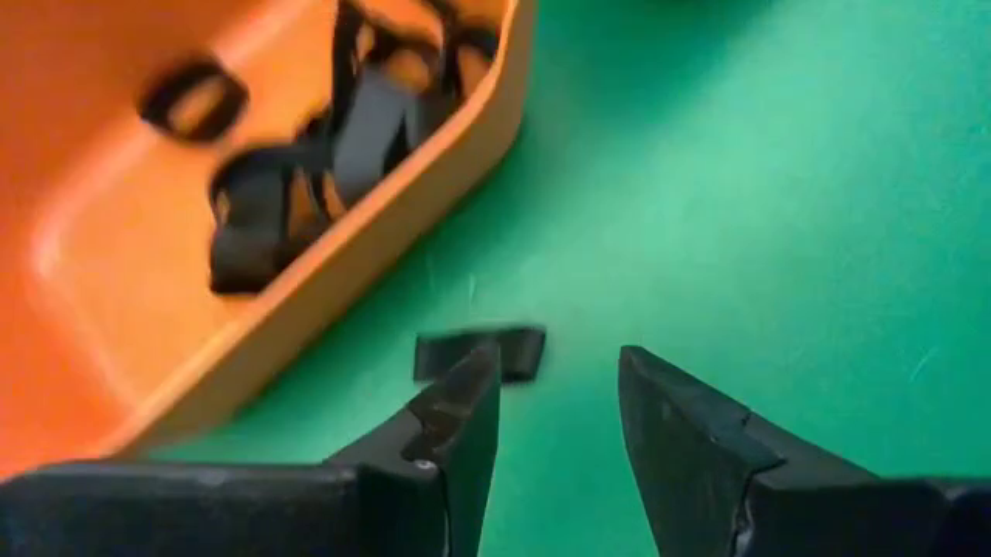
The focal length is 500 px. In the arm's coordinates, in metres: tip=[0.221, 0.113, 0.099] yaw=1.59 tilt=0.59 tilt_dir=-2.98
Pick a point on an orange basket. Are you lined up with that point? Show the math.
Orange basket: at (140, 355)
Spot straight below the gripper: (549, 388)
Error right in the picture: about -0.191 m
Error up in the picture: about 0.016 m
Picture right, in the arm's axes = (cos(yaw), sin(yaw)) = (cos(1.59), sin(1.59)) = (-0.019, 1.000)
Picture up, in the arm's axes = (-sin(yaw), cos(yaw)) = (-1.000, -0.019)
Move = error right * picture right + error up * picture up = -0.191 * (-0.019, 1.000) + 0.016 * (-1.000, -0.019) = (-0.012, -0.191) m
New position = tip + move = (0.221, 0.113) + (-0.012, -0.191) = (0.209, -0.078) m
Distance to move = sqrt((-0.012)^2 + (-0.191)^2) = 0.191 m
Lined up (within 0.02 m)? 0.191 >= 0.02, so no
